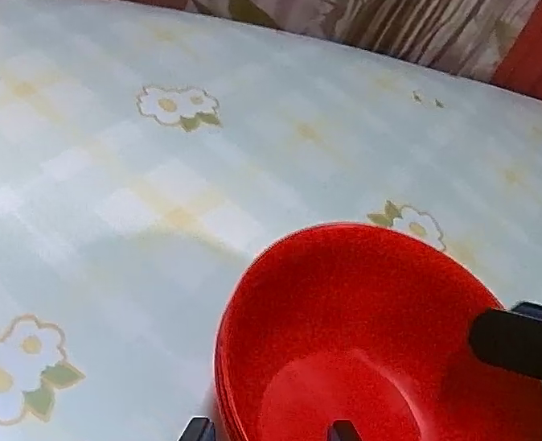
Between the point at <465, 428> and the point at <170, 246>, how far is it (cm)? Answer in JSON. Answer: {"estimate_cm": 13.1}
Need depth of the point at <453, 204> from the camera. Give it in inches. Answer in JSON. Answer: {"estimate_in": 12.9}
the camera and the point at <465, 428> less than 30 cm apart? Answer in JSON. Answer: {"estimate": true}
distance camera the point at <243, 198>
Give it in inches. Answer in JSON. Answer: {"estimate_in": 10.7}
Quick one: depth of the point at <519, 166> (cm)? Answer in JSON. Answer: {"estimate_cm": 38.7}
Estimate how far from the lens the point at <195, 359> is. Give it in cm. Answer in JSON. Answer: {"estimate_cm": 21.1}
